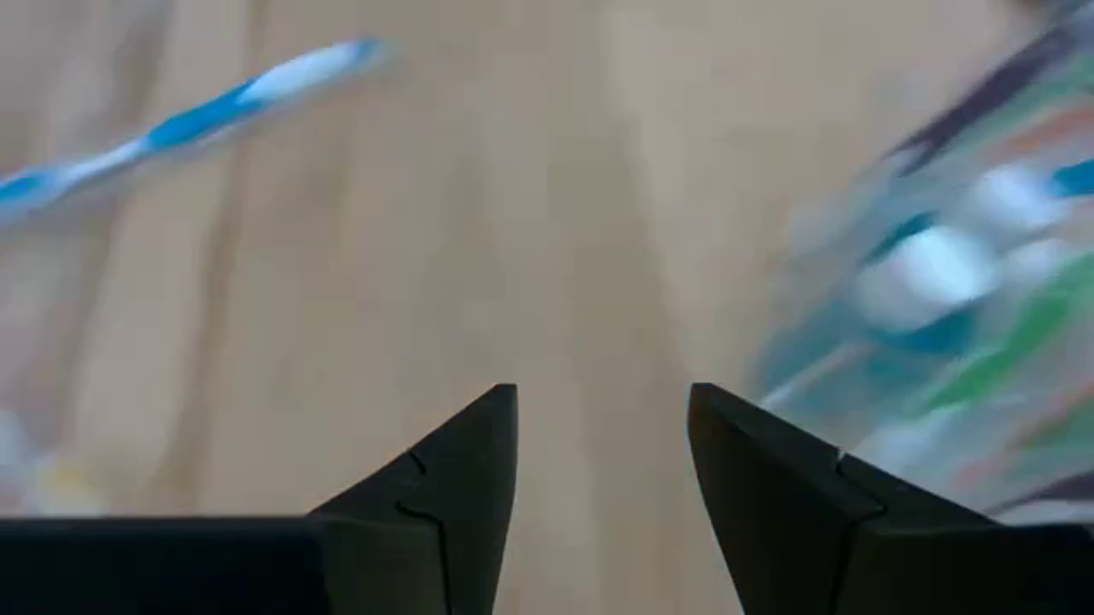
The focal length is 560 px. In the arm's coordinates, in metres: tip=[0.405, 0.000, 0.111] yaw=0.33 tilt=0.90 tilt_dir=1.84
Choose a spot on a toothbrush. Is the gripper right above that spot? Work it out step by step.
Toothbrush: at (31, 188)
Going straight down, the gripper lands at: (556, 512)
Offset right in the picture ~ -0.230 m
Offset up in the picture ~ 0.126 m
Picture right, in the arm's axes = (cos(yaw), sin(yaw)) = (cos(0.33), sin(0.33)) = (0.946, 0.324)
Picture up, in the arm's axes = (-sin(yaw), cos(yaw)) = (-0.324, 0.946)
Move = offset right * picture right + offset up * picture up = -0.230 * (0.946, 0.324) + 0.126 * (-0.324, 0.946) = (-0.258, 0.045) m
New position = tip + move = (0.405, 0.000) + (-0.258, 0.045) = (0.147, 0.045) m
Length of the move = sqrt((-0.258)**2 + 0.045**2) = 0.262 m
Lined up (within 0.02 m)? 0.262 >= 0.02, so no
